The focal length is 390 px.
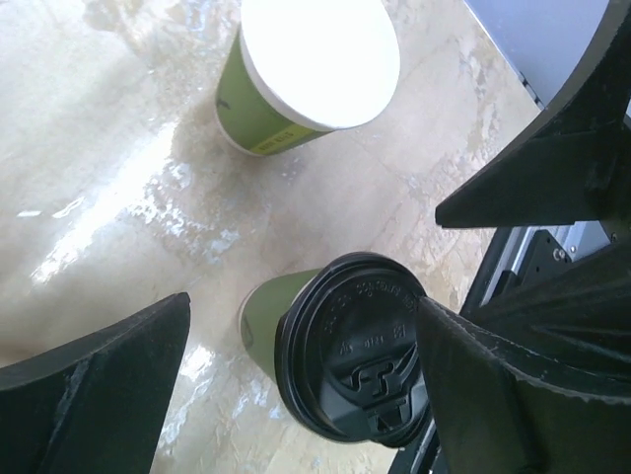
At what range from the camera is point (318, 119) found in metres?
0.182

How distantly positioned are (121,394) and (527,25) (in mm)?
549

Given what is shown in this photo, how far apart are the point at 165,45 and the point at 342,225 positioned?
18.1cm

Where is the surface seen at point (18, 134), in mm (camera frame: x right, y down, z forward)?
(-171, -59, 214)

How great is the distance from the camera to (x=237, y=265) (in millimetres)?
271

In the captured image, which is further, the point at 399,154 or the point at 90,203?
the point at 399,154

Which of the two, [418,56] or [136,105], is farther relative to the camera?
[418,56]

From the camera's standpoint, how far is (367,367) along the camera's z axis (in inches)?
7.01

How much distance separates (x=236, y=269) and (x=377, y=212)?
134 mm

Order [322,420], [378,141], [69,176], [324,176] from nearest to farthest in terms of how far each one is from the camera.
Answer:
[322,420], [69,176], [324,176], [378,141]

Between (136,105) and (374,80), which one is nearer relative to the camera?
(374,80)

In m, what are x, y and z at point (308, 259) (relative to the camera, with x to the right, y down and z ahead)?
(-0.011, 0.015, 0.299)

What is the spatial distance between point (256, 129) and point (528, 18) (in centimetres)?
40.8

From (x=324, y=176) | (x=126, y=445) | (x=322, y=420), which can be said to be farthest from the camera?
(x=324, y=176)

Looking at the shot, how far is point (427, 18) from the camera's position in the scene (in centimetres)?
38.4

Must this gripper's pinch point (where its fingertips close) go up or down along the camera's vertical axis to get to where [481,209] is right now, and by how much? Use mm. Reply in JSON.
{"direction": "up", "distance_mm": 40}

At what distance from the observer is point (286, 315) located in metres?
0.174

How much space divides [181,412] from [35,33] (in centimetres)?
24.5

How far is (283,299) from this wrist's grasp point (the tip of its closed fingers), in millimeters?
53

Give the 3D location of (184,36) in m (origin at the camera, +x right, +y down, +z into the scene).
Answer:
(-0.095, -0.141, 0.263)

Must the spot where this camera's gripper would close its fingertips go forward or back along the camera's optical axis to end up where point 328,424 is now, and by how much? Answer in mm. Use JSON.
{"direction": "forward", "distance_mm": 19}

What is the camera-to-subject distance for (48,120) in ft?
0.728

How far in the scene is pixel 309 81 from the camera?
0.594 ft

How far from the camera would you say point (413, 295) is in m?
0.195

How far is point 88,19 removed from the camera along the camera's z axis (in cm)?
23.5

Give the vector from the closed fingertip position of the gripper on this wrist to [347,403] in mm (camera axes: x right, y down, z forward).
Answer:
(20, 48, 23)

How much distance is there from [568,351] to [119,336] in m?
0.135
